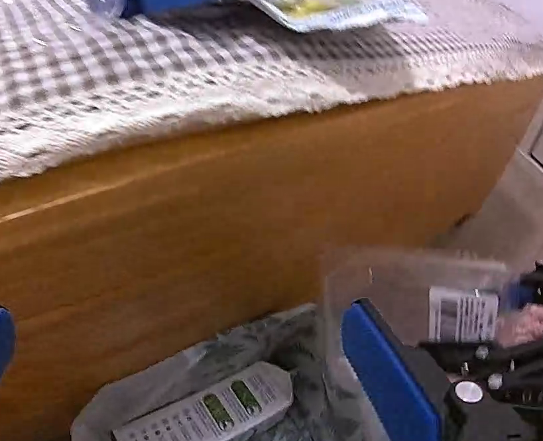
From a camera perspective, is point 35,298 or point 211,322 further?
point 211,322

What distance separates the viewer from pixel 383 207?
431mm

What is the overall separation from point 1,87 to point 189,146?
0.350ft

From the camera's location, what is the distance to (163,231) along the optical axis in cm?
23.1

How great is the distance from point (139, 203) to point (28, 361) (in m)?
0.165

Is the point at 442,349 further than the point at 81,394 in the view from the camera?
No

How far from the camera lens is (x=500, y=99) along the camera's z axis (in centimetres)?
45.8

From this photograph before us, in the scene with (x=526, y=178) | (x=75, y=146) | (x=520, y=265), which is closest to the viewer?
(x=75, y=146)

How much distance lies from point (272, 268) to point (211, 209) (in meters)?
0.135

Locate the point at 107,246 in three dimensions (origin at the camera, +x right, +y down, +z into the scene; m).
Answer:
(-0.089, 0.015, 0.210)

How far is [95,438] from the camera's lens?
1.127 ft

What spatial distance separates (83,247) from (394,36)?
0.301m

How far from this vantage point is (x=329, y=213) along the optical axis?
35.0 centimetres

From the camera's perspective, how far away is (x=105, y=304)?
25.1 cm

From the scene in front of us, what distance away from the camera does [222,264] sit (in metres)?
0.302

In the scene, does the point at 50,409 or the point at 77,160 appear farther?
the point at 50,409

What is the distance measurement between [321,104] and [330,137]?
2.7cm

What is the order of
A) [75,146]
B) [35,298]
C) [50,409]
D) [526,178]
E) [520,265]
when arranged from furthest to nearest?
1. [526,178]
2. [520,265]
3. [50,409]
4. [35,298]
5. [75,146]

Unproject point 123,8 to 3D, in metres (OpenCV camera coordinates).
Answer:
(-0.097, -0.147, 0.242)

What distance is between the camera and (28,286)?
195 mm

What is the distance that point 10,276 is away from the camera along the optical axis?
180 mm

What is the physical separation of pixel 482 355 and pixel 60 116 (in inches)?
9.67

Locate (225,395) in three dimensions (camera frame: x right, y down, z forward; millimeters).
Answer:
(-54, 237, 516)
